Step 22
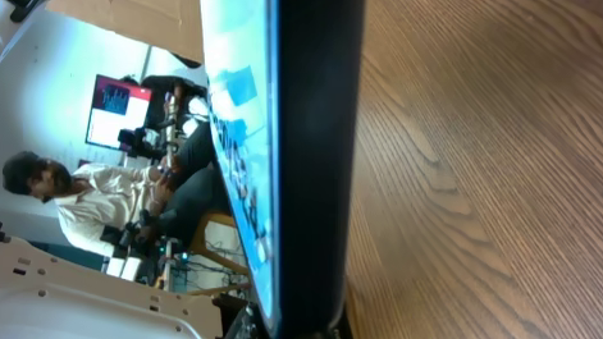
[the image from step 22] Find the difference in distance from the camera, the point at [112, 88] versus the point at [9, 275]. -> 8.0 feet.
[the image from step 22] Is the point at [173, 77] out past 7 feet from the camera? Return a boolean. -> True
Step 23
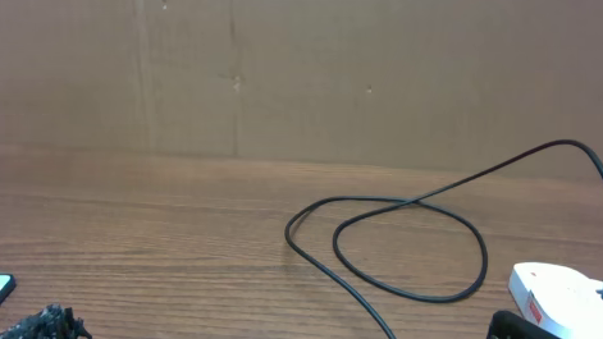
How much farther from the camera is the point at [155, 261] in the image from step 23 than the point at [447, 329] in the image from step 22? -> 0.2 feet.
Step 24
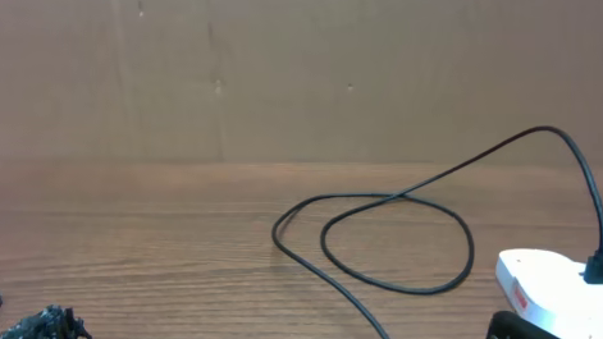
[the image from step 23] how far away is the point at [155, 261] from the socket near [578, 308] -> 1.2 feet.
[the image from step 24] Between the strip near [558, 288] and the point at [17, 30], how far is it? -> 2.4 feet.
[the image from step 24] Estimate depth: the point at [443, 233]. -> 1.5 feet.
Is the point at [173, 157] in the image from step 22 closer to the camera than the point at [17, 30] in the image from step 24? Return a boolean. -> False
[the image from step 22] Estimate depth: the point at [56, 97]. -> 11.1 feet.
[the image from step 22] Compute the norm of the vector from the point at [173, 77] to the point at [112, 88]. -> 2.4 feet.
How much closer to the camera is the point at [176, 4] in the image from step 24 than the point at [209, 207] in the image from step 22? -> 4.1 feet.
